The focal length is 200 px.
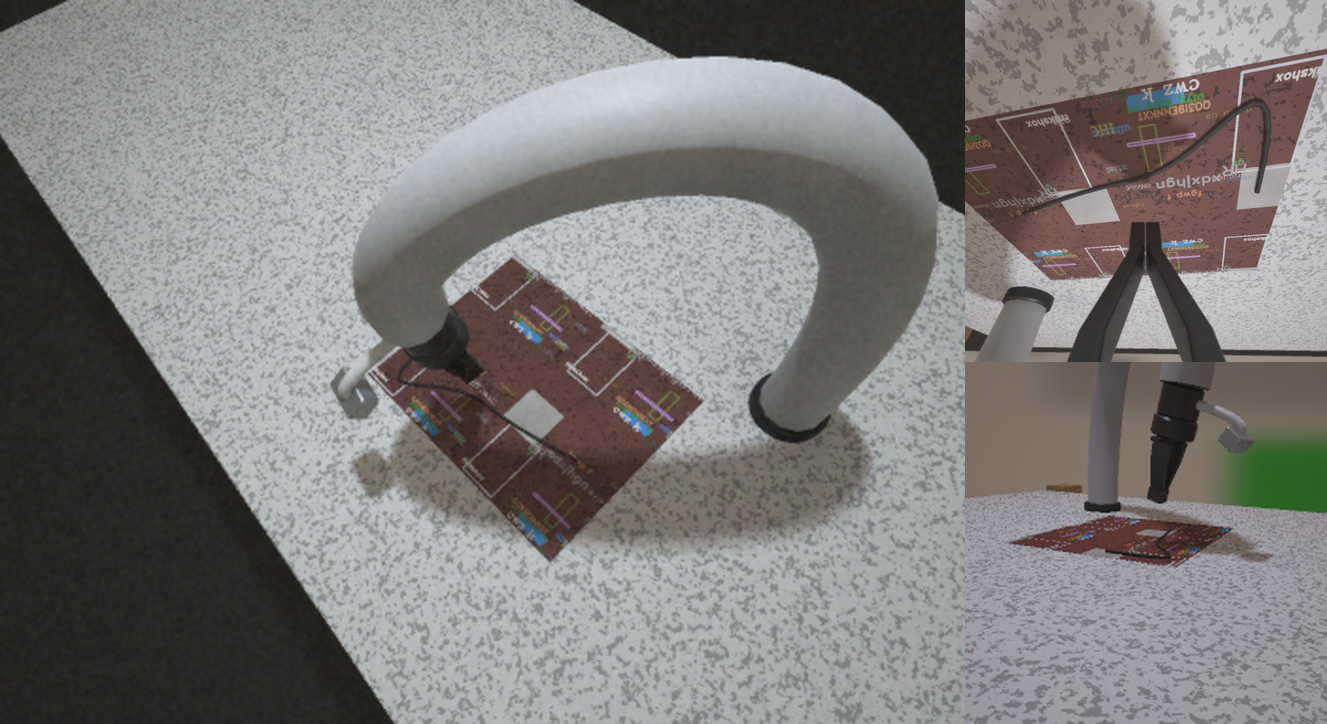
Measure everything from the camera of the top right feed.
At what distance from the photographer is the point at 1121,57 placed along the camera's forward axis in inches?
5.10

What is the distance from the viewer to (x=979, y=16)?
0.390 feet

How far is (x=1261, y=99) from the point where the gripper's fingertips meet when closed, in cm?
12.9

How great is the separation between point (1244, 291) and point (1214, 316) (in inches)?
5.55

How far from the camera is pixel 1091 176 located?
0.637ft

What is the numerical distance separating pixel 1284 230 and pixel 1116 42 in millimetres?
260

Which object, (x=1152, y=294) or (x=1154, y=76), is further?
(x=1152, y=294)

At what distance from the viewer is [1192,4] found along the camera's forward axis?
11.2 cm

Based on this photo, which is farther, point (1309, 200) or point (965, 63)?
point (1309, 200)

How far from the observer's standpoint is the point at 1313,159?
6.80 inches

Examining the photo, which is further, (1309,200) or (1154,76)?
(1309,200)

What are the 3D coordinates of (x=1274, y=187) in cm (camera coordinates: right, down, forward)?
(12.7, 0.6, 19.4)

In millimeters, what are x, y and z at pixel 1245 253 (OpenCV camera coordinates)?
(136, 100, 271)

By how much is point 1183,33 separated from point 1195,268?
0.291 meters

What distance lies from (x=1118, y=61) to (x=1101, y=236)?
0.662 feet

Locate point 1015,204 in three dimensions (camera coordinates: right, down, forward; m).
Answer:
(-0.148, 0.027, 0.225)

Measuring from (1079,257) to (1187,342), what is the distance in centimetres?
25.4

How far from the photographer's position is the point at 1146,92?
143 mm

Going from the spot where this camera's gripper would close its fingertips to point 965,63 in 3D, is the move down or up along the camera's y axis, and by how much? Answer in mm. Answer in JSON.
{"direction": "up", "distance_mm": 121}

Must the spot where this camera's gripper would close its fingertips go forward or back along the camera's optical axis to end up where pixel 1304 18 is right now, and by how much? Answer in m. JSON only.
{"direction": "back", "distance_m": 0.027}

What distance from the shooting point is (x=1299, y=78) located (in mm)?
133

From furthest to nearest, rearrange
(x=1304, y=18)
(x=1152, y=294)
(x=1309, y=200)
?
(x=1152, y=294), (x=1309, y=200), (x=1304, y=18)

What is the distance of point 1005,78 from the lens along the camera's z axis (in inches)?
5.52

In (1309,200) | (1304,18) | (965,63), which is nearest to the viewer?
(1304,18)

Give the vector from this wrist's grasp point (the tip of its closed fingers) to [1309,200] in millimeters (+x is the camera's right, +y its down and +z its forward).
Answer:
(170, -20, 63)

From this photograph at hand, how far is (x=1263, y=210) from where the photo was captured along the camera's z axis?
0.215m

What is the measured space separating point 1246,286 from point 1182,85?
13.69 inches
